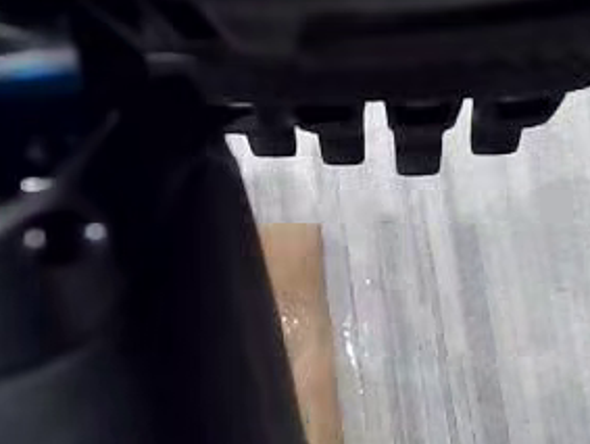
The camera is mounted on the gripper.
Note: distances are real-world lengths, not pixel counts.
Distance (the point at (541, 432), the point at (545, 184))	264 mm
deeper object, the point at (545, 184) vs the point at (384, 276)	The point at (384, 276)
the point at (509, 124)/the point at (541, 432) closer to camera	The point at (509, 124)
depth margin the point at (490, 171) over the point at (30, 90)	645 mm
est. distance the point at (30, 90) to the point at (490, 171)	692 mm
sensor-to-point at (566, 211) distance	648 mm
dist the point at (566, 211) to the point at (509, 124)	592 mm
